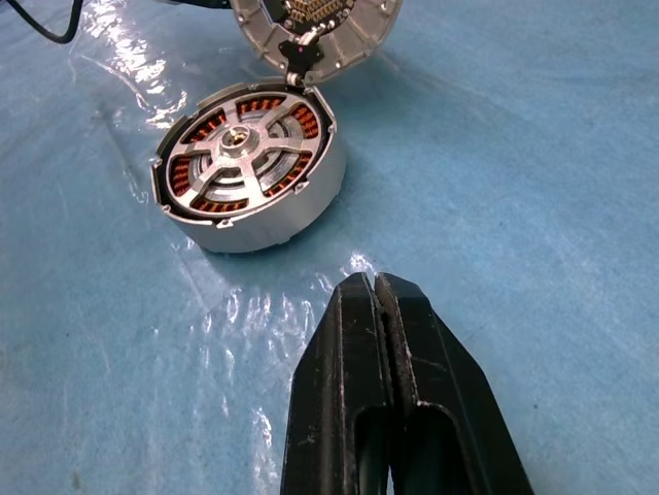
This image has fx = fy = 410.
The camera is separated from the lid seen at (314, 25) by 20.0 cm.
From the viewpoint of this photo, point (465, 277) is 16.4 cm away.
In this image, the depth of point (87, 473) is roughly 16.4 cm.
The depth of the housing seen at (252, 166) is 18.5 cm.
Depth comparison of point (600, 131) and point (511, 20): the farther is point (511, 20).
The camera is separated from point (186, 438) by 16.0 cm.
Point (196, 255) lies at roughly 20.8 cm from the camera.
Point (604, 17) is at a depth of 21.8 cm.
